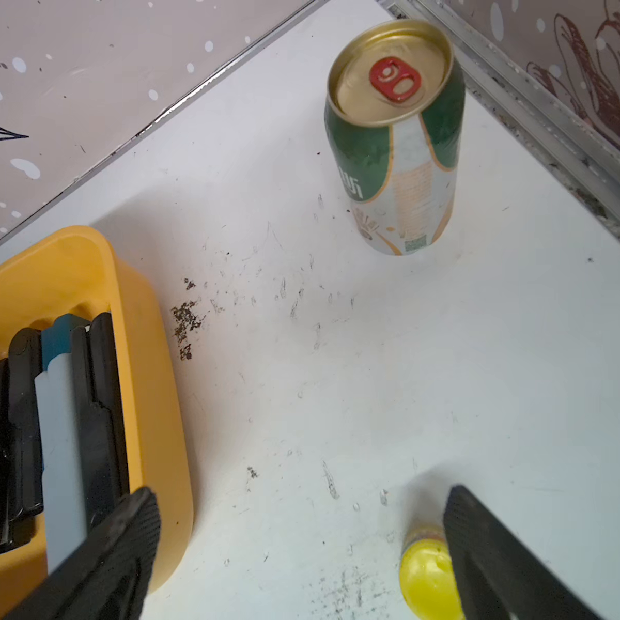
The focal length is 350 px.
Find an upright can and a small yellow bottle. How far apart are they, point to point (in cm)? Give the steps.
Upright can: pixel (395, 140), depth ≈ 15.0 cm
Small yellow bottle: pixel (426, 574), depth ≈ 16.4 cm
Offset in the image plane ≈ 18.5 cm
Depth offset = 16.4 − 15.0 = 1.4 cm
Distance = √(offset in the image plane² + depth offset²) = √(18.5² + 1.4²) = 18.6 cm
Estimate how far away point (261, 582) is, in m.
0.216
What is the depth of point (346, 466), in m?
0.220
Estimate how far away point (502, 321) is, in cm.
21.6
